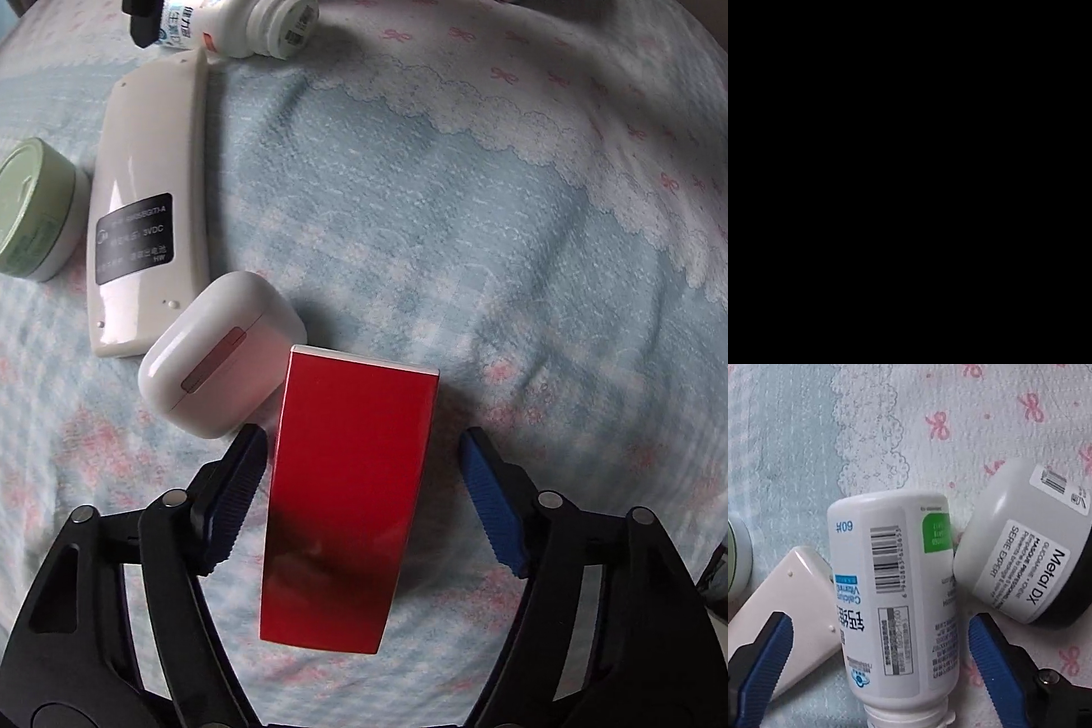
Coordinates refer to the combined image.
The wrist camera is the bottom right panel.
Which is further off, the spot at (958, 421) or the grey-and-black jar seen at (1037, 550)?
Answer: The spot at (958, 421)
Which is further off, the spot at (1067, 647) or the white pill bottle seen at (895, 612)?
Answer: The spot at (1067, 647)
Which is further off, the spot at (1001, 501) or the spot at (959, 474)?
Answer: The spot at (959, 474)
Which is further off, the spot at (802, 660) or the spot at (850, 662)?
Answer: The spot at (802, 660)
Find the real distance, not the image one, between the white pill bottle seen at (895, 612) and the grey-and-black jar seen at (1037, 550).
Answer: 5.0 cm
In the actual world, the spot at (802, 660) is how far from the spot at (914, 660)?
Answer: 7.6 cm
